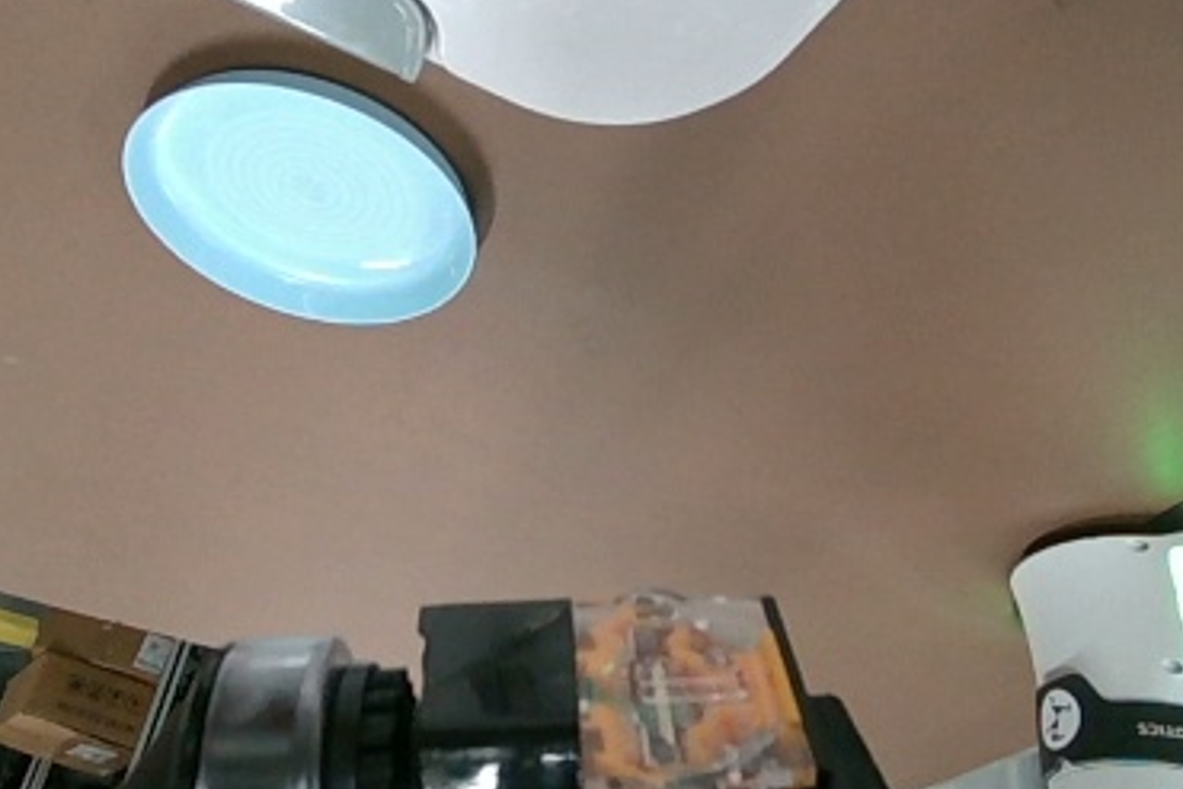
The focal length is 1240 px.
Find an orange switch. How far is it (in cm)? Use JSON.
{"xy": [676, 710], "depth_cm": 13.3}
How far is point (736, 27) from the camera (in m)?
0.34
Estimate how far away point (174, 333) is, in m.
0.81
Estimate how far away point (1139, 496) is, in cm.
78.4
